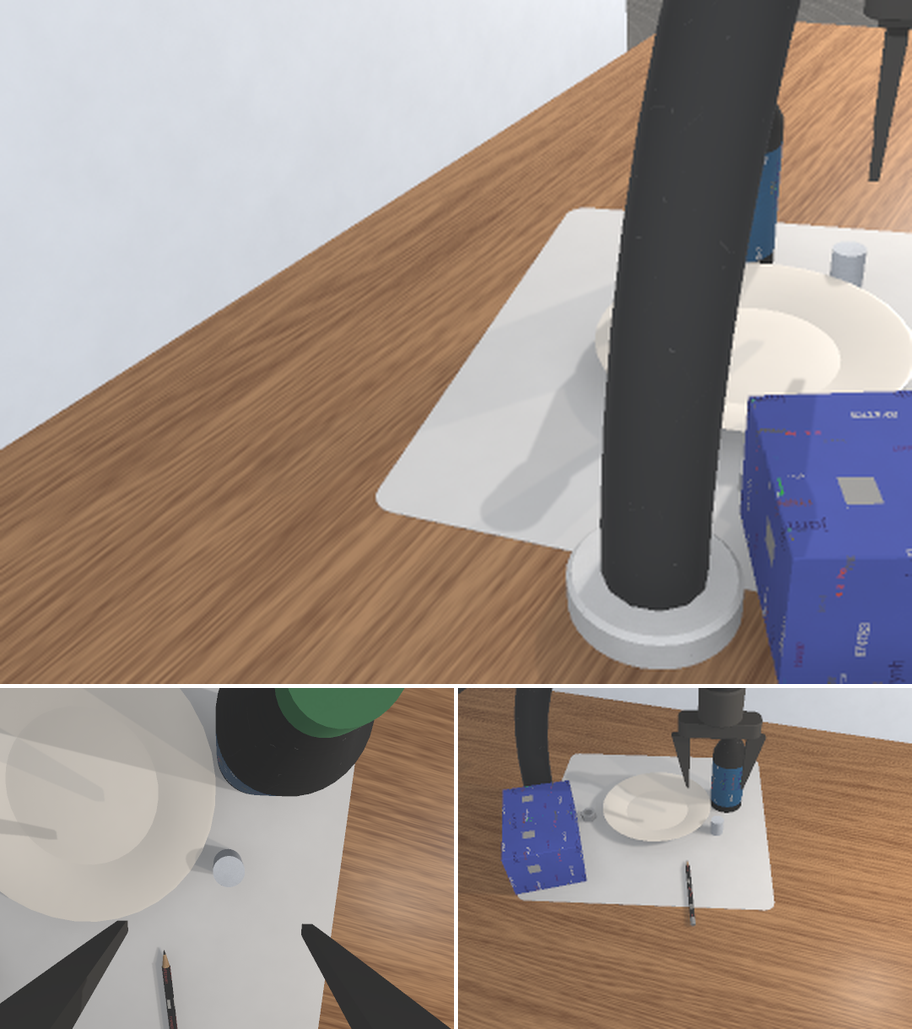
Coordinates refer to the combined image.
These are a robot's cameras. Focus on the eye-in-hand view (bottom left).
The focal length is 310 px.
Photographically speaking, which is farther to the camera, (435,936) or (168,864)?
(435,936)

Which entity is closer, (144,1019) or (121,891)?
(121,891)

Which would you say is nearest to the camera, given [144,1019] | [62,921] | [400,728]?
[400,728]

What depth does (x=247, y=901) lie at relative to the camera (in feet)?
0.888

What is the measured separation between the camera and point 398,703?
0.798ft

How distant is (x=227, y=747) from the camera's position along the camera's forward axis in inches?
4.96

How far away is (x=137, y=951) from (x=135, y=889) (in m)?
0.064

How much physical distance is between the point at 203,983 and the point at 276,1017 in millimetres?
77

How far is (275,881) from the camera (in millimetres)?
268

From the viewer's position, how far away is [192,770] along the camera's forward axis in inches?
9.23

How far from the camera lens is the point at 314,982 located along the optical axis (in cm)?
28.8

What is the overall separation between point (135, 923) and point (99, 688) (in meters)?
0.185

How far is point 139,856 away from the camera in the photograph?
0.831ft

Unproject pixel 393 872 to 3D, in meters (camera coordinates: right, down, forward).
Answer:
(0.139, 0.012, 0.270)

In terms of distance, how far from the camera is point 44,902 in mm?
250

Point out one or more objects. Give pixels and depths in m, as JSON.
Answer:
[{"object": "bottle", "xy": [310, 711], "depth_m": 0.078}, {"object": "cylinder", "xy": [228, 868], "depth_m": 0.233}, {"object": "plate", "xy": [76, 785], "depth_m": 0.243}, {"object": "pencil", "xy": [171, 1014], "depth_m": 0.283}]

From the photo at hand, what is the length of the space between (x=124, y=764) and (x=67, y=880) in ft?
0.348

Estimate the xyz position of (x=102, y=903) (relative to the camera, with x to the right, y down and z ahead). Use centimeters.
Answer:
(-10.3, 3.7, 25.2)
